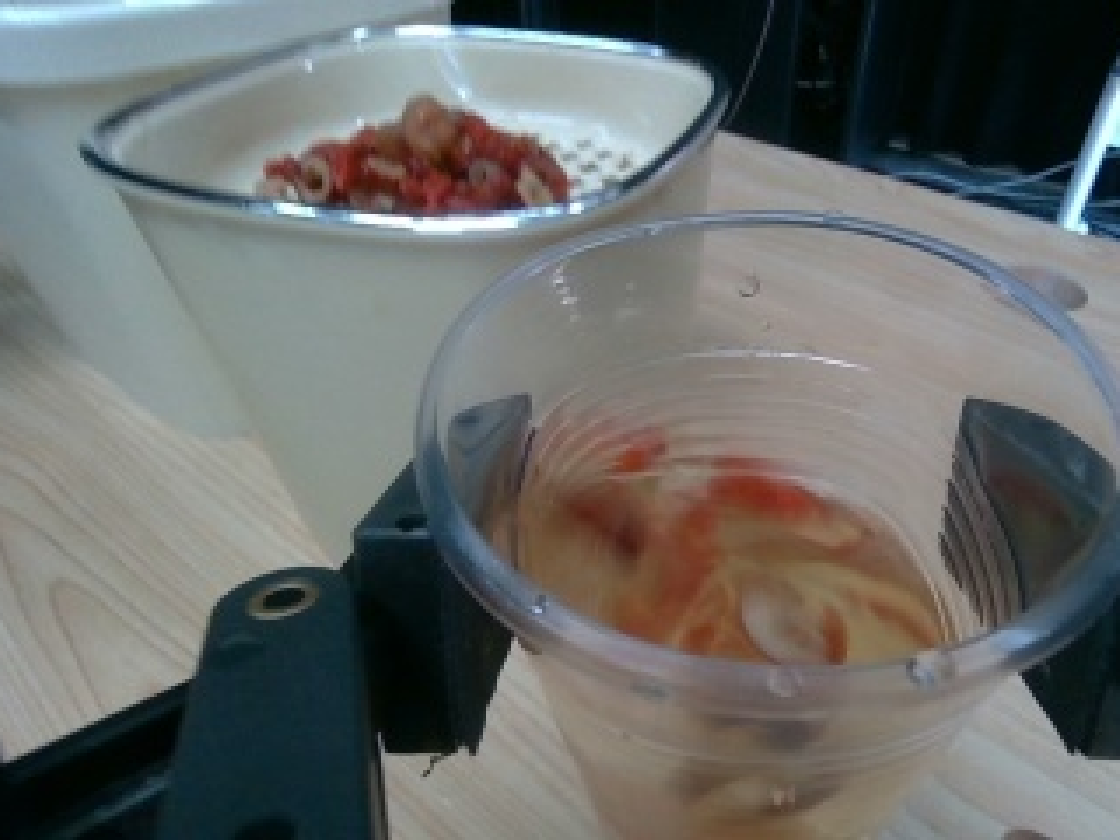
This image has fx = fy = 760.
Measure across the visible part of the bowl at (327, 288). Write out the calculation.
Real size ≈ 16.0 cm
Edges: (211, 345), (686, 56)
Size in the image = √((686 − 211)² + (345 − 56)²) = 556 px
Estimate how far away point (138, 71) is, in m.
0.208
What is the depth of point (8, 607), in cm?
22.7
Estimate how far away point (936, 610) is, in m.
0.123
